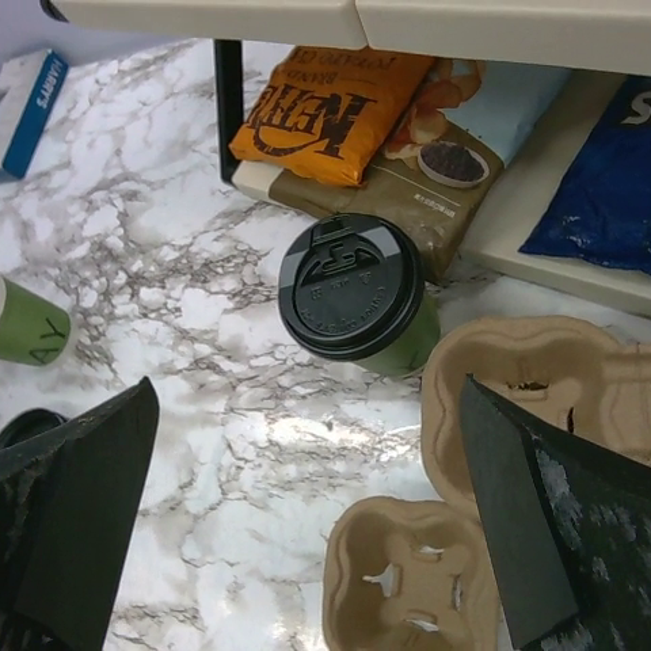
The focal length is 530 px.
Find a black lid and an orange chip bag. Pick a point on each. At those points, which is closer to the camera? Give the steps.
Black lid: at (353, 274), depth ≈ 30.3 cm
Orange chip bag: at (328, 107), depth ≈ 40.7 cm
Comparison: 30.3 < 40.7
Closer: black lid
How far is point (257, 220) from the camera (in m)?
0.51
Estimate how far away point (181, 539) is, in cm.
43.2
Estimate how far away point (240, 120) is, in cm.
50.2
